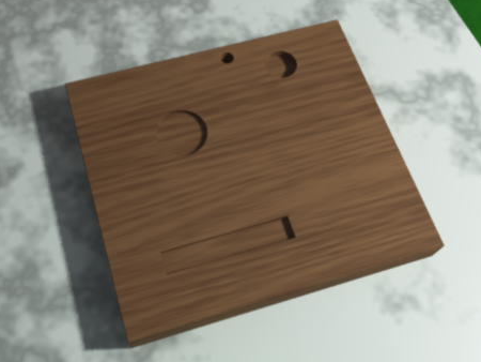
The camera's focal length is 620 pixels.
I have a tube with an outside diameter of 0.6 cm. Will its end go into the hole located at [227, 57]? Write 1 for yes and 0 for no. 1
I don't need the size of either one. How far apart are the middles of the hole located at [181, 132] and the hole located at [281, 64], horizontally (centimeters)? 9.2 cm
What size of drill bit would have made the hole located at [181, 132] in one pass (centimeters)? 3.6 cm
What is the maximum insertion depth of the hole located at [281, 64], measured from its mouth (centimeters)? 0.7 cm
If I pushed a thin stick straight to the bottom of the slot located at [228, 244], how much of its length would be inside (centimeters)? 0.4 cm
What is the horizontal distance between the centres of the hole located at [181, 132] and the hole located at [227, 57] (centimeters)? 7.0 cm
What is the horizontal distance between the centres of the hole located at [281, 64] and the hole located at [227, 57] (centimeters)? 4.0 cm
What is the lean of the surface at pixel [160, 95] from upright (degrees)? 90 deg
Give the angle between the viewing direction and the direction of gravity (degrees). 24 deg
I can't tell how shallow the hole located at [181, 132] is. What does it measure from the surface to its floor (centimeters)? 0.4 cm
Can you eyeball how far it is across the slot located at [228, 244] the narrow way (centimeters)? 1.6 cm
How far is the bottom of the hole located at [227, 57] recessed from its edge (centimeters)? 1.1 cm
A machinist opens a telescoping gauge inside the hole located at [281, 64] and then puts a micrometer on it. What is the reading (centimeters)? 2.3 cm
